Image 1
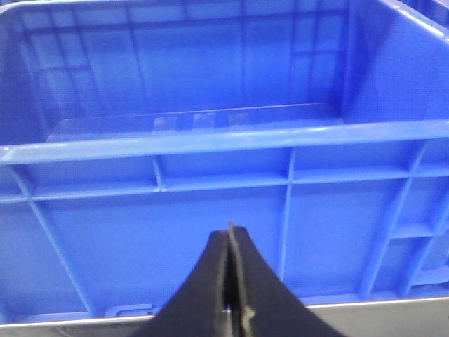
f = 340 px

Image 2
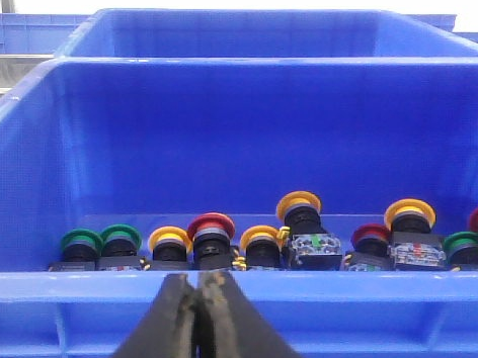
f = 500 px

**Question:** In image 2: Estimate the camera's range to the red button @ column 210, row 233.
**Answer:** 16.2 inches

